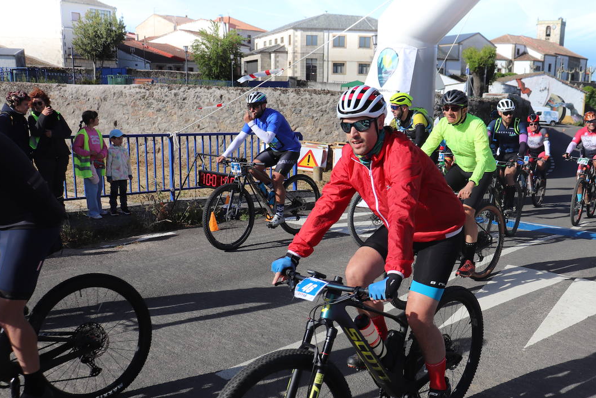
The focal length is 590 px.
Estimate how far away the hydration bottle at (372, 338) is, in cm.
318.0
